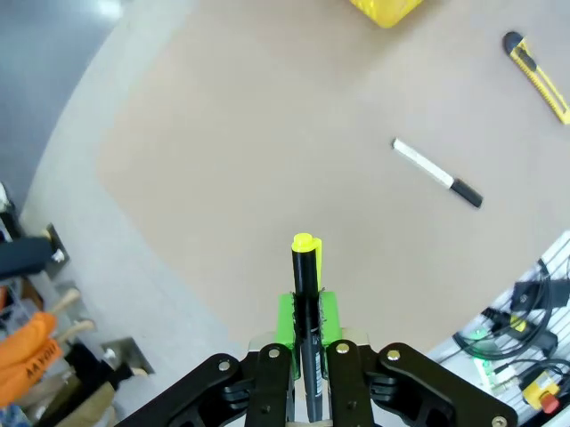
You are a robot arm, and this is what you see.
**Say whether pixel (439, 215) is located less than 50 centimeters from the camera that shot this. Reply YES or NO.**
YES

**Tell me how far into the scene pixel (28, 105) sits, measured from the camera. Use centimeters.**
I'd estimate 162.3 centimeters.

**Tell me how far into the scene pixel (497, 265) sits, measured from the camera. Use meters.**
I'd estimate 0.370 meters.

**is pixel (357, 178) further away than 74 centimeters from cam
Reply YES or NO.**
NO

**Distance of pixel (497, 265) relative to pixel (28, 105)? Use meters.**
My estimate is 2.532 meters.

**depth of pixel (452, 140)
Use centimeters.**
I'd estimate 35.2 centimeters.

